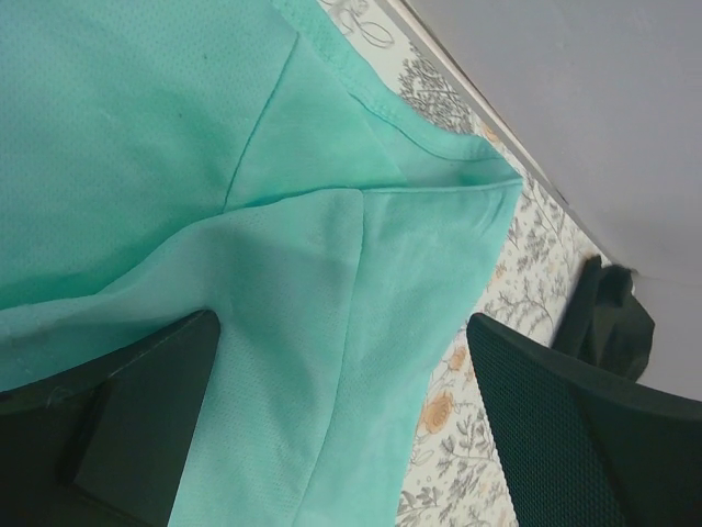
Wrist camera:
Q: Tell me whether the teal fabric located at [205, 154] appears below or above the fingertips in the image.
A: Above.
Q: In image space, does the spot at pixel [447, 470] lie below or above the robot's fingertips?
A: Below.
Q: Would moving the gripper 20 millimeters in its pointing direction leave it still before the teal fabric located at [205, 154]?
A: Yes.
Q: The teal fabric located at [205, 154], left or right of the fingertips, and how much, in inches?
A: Left by 1.7 inches.
